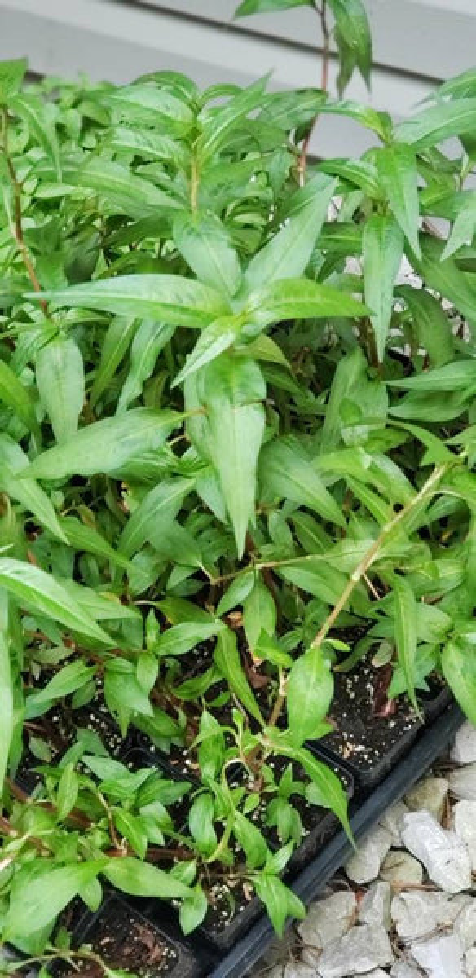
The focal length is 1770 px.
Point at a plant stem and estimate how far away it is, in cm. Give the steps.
Location: (377, 550)
Opposite edges: (312, 644), (445, 462)
Span in pixels = sqrt((445 - 312)**2 + (644 - 462)**2) = 225 px
Real span ~ 11.5 cm
Depth = focal length * real span / span in pixels = 1770 * 11.5 / 225 = 90.5 cm
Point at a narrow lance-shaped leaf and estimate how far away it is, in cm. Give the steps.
Location: (235, 434)
Opposite edges: (232, 357), (242, 553)
Span in pixels = sqrt((242 - 232)**2 + (553 - 357)**2) = 196 px
Real span ~ 8.9 cm
Depth = focal length * real span / span in pixels = 1770 * 8.9 / 196 = 80.4 cm
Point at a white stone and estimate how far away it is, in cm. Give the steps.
Location: (437, 851)
Opposite edges: (408, 814), (468, 889)
Span in pixels = sqrt((468 - 408)**2 + (889 - 814)**2) = 96 px
Real span ~ 5.8 cm
Depth = focal length * real span / span in pixels = 1770 * 5.8 / 96 = 106.9 cm
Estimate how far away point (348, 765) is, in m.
1.057
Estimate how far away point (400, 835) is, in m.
1.094
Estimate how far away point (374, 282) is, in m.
0.874
